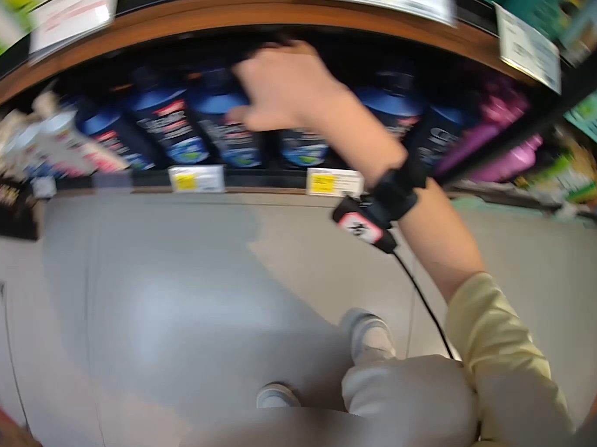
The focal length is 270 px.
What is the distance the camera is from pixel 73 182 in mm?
468

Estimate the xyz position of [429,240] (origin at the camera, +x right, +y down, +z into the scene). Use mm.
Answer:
(111, 14, 206)

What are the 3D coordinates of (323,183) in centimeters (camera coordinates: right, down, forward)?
(4.3, -6.8, 44.9)

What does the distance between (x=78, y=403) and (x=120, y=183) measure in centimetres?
67.5

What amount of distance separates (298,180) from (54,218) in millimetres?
674

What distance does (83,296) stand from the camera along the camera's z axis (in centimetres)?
50.2

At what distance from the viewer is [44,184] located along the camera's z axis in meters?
0.412

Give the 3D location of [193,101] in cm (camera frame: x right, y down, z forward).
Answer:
(-12.4, -15.2, 28.4)

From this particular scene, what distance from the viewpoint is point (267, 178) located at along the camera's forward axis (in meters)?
0.510

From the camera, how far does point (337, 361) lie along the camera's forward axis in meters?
0.507

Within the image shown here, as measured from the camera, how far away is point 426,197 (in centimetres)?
19.7

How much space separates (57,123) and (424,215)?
485 mm

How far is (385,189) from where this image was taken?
8.23 inches

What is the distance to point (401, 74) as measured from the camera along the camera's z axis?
0.241m

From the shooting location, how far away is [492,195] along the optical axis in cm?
44.5
